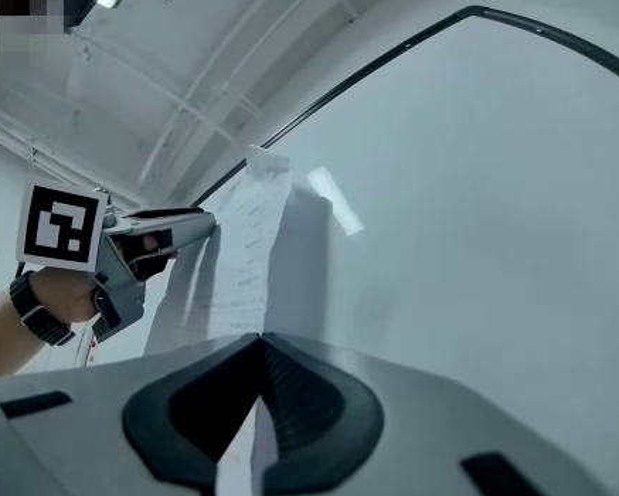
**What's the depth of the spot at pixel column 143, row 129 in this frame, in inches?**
65.1 in from the camera.

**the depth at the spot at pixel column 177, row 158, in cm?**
Looks like 173.9 cm.

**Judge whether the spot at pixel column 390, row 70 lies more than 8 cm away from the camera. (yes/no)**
yes

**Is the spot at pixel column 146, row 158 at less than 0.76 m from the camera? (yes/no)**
no

